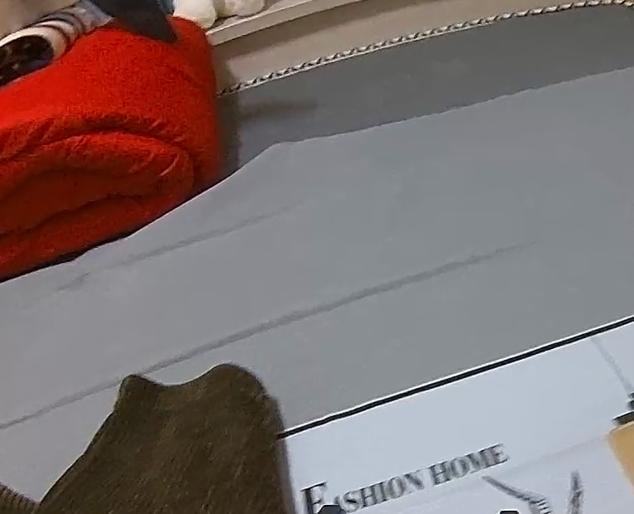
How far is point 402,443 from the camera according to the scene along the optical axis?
15.72 inches

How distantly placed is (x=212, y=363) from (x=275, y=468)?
0.171 metres

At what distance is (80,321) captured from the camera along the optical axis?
687 millimetres

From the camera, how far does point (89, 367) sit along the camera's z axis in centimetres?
60.1

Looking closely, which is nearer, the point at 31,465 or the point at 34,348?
the point at 31,465

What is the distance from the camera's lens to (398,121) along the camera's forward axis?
87.3 cm

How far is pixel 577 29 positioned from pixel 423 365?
0.905 m

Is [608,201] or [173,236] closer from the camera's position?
[608,201]

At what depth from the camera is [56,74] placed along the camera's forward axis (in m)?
0.825

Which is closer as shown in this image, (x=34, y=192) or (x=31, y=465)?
(x=31, y=465)

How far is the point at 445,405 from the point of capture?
1.357ft

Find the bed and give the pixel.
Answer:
(511, 169)

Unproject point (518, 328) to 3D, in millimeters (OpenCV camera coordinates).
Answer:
(152, 53, 455)

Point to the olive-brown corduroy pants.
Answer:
(163, 476)

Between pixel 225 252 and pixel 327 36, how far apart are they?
2.352 feet

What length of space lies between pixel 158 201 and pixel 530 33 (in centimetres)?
75.6

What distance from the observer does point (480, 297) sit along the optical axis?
1.642 ft

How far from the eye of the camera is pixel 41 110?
764 millimetres

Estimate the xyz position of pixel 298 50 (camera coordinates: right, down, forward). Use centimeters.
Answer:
(-5.1, -43.2, 125.6)
